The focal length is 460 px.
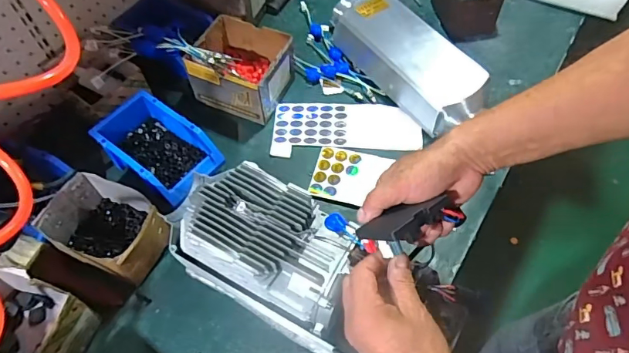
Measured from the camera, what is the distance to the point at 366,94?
2.838 feet

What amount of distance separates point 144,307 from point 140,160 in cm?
24.1

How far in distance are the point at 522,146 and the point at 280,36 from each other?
1.693 feet

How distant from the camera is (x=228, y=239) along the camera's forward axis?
1.691ft

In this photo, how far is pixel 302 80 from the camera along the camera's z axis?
891mm

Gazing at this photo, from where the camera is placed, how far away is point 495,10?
0.91m

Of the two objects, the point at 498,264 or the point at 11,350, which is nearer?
the point at 11,350

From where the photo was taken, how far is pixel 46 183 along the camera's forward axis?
28.09 inches

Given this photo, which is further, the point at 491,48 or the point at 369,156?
the point at 491,48

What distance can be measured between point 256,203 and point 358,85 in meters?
0.42

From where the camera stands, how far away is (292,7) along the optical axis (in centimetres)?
100.4

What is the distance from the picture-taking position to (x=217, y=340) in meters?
0.64

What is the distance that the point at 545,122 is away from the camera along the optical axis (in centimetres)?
40.9

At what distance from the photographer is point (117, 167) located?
776mm

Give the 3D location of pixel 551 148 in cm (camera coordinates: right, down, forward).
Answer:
(22.2, -2.6, 42.3)

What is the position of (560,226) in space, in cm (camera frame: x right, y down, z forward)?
(79.4, 16.0, 145.3)

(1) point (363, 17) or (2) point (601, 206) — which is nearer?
(1) point (363, 17)

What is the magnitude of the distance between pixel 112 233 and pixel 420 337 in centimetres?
51.6

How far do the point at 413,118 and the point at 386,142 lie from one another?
0.07m

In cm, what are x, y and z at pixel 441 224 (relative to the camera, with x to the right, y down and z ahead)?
(13.1, 5.0, 46.8)

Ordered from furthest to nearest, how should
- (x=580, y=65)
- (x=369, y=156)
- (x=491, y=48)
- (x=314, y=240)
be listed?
(x=491, y=48)
(x=369, y=156)
(x=314, y=240)
(x=580, y=65)

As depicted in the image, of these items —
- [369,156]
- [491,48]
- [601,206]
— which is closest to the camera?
[369,156]

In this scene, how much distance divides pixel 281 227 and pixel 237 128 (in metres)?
0.36
